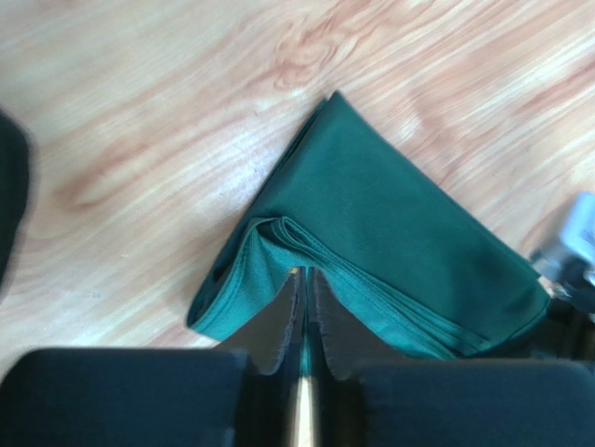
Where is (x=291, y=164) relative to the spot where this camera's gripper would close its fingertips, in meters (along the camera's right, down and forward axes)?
(-0.007, -0.055, 0.091)

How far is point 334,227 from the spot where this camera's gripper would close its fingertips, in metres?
0.111

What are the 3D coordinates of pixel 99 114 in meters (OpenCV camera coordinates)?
(-0.099, -0.055, 0.204)

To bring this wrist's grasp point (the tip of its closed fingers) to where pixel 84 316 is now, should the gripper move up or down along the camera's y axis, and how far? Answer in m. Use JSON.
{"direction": "down", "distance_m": 0.029}

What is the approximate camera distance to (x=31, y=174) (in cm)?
19.7

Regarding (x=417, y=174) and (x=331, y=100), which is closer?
(x=331, y=100)

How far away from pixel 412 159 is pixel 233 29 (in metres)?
0.139

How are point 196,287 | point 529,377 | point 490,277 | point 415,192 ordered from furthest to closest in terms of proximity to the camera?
point 490,277
point 415,192
point 196,287
point 529,377

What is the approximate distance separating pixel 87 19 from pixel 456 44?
0.737 ft

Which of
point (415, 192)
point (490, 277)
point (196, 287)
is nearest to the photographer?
point (196, 287)

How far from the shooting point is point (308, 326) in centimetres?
9.2

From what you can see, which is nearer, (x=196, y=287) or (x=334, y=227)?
(x=196, y=287)

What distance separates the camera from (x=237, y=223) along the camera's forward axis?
235 millimetres

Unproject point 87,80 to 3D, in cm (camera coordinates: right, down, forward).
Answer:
(-10.3, -7.0, 20.0)

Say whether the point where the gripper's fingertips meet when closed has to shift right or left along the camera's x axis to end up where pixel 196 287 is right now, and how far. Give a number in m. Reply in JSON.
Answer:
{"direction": "left", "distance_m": 0.061}

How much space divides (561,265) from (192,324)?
0.194 meters

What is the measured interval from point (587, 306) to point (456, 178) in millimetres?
124

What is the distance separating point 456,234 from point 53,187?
25.5 centimetres

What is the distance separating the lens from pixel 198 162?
22.3cm

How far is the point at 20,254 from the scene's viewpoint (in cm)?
20.0

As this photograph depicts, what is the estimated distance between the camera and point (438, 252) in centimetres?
28.9

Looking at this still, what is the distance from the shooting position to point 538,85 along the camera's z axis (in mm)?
301

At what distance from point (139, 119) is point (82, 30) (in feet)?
0.156

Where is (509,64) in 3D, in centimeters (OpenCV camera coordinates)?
(15.5, -11.6, 28.9)

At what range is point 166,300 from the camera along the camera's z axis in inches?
8.96

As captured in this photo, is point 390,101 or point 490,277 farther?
point 490,277

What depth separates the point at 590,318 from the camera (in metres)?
0.191
